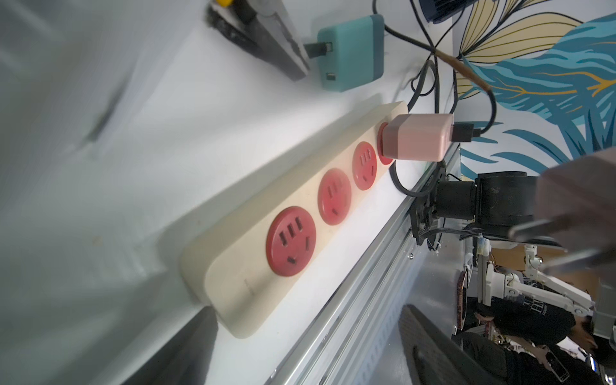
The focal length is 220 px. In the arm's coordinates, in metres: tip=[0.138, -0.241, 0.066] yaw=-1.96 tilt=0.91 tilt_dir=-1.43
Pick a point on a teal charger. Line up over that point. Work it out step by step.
Teal charger: pixel (351, 62)
Spot straight below the gripper: (268, 291)
Offset right in the picture ≈ 0.072 m
Offset up in the picture ≈ 0.135 m
Picture right, in the arm's axes = (cos(yaw), sin(yaw)) = (cos(-1.96), sin(-1.96)) = (-0.379, -0.925)
Picture up, in the arm's axes = (-sin(yaw), cos(yaw)) = (0.925, -0.379)
Move = offset right · picture right + offset up · picture up = 0.072 · (-0.379, -0.925) + 0.135 · (0.925, -0.379) = (0.098, -0.118) m
New position = tip + move = (0.138, -0.241) + (0.098, -0.118) = (0.236, -0.359) m
Length of the move = √(0.098² + (-0.118)²) = 0.153 m
Lined up before moving (within 0.02 m)? 0.153 ≥ 0.02, so no
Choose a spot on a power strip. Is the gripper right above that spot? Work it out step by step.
Power strip: pixel (242, 265)
Spot straight below the gripper: (268, 291)
Offset right in the picture ≈ -0.014 m
Offset up in the picture ≈ 0.017 m
Picture right, in the arm's axes = (cos(yaw), sin(yaw)) = (cos(-1.96), sin(-1.96)) = (-0.379, -0.925)
Picture up, in the arm's axes = (-sin(yaw), cos(yaw)) = (0.925, -0.379)
Move = offset right · picture right + offset up · picture up = -0.014 · (-0.379, -0.925) + 0.017 · (0.925, -0.379) = (0.021, 0.007) m
New position = tip + move = (0.138, -0.241) + (0.021, 0.007) = (0.159, -0.234) m
Length of the move = √(0.021² + 0.007²) = 0.022 m
Lined up (within 0.02 m)? 0.022 ≥ 0.02, so no
